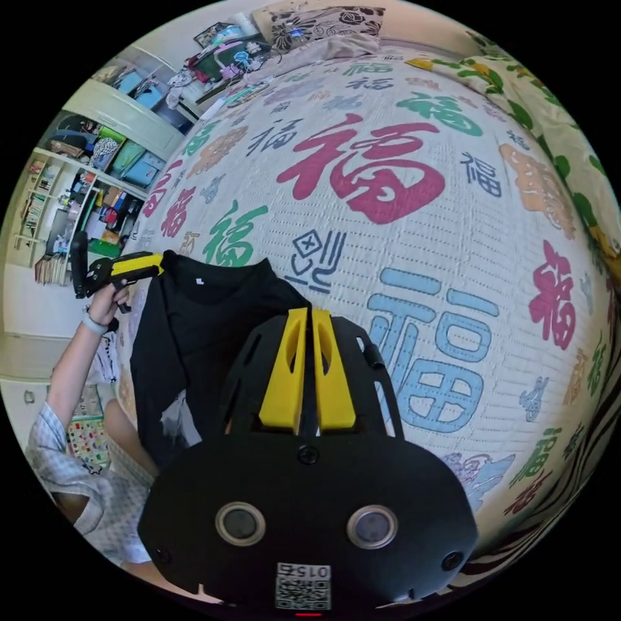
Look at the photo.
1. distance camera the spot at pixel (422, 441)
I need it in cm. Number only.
12.9
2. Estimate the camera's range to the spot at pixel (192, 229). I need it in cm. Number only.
26.0
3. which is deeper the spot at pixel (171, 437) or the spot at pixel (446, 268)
spot at pixel (171, 437)
